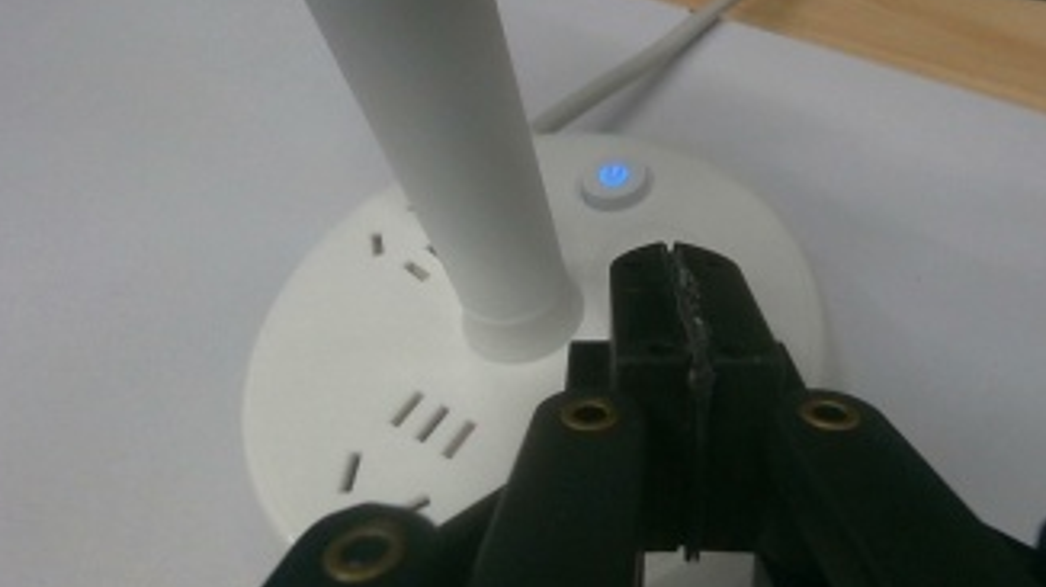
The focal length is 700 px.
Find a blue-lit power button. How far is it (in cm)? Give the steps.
Position in the image: (617, 181)
Endpoints: (582, 184), (649, 184)
Span in the image = 649 - 582 = 67 px
Real span ~ 1.5 cm
Depth = focal length * real span / span in the image = 700 * 1.5 / 67 = 15.7 cm
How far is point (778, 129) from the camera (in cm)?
21.2
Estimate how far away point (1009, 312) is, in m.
0.16
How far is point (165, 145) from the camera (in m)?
0.25
